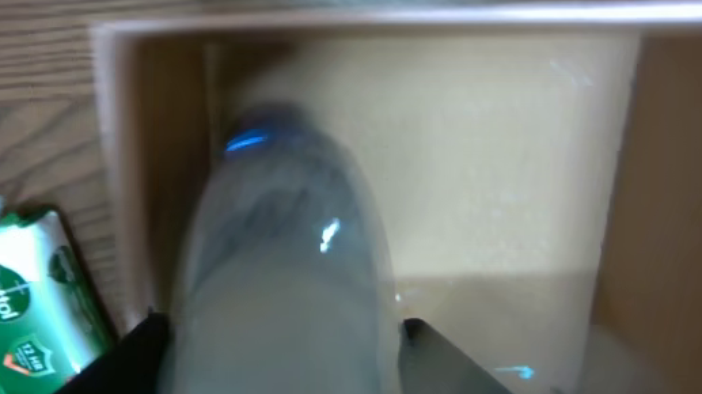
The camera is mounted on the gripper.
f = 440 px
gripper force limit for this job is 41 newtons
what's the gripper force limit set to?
41 newtons
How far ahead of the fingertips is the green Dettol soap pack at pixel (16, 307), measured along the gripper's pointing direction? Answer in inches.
2.9
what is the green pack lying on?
a wood-grain surface
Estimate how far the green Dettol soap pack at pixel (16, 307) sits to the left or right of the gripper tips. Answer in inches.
left 4.6
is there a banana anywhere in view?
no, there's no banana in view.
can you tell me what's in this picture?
a blurry, shiny greyish rounded object is in front of an open brown box, with a green and white pack off to the left on a wood-grain surface.
